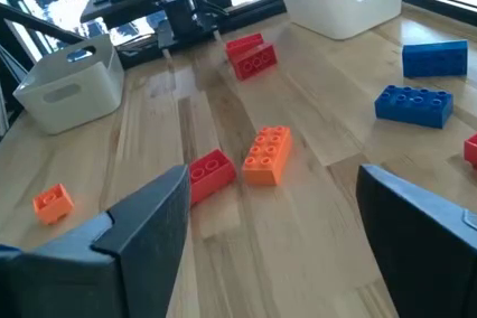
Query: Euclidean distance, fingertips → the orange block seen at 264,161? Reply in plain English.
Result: The gap between the jaw tips and the orange block seen at 264,161 is about 23.2 cm.
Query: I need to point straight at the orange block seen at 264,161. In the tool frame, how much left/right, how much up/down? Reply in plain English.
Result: The in-plane displacement from the gripper axis to the orange block seen at 264,161 amounts to 0.8 cm to the right and 10.2 cm down.
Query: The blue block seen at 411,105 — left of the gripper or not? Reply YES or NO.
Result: NO.
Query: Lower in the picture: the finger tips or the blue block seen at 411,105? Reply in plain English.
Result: The finger tips are lower in the picture.
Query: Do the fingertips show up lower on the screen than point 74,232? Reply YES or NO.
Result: NO.
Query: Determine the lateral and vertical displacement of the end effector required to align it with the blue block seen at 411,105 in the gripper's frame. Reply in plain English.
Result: The alignment correction needed for the blue block seen at 411,105 in the tool frame is 14.8 cm to the right and 5.4 cm down.
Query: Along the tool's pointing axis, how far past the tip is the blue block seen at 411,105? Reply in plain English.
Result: Counting only the direction the gripper points, the blue block seen at 411,105 is ahead of the jaw tips by 22.9 cm.
